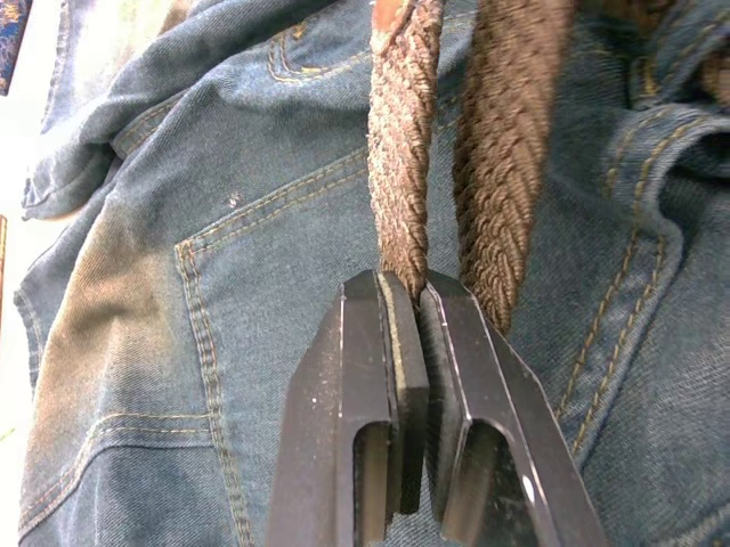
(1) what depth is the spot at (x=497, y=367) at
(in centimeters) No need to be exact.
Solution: It's roughly 6 centimeters from the lens.
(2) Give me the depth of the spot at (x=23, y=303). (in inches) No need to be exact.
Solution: Somewhere near 12 inches.
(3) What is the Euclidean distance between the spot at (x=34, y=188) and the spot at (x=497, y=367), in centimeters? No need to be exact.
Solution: Roughly 39 centimeters.
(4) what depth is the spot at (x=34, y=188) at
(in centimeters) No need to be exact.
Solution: Looks like 34 centimeters.
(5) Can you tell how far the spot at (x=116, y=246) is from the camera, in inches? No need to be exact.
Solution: Its depth is about 9 inches.
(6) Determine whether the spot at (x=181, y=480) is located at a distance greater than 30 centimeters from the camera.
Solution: no
